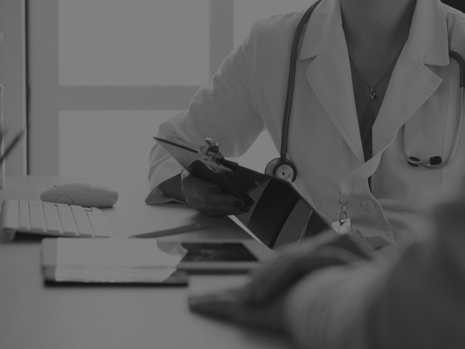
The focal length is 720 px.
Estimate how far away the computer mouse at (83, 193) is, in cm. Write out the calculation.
Endpoints: (43, 191), (118, 199)
Real span ≈ 13.1 cm
Apparent span = √((118 − 43)² + (199 − 191)²) = 75 px
Distance = focal length × real span ÷ apparent span = 720 × 13.1 ÷ 75 = 125.8 cm
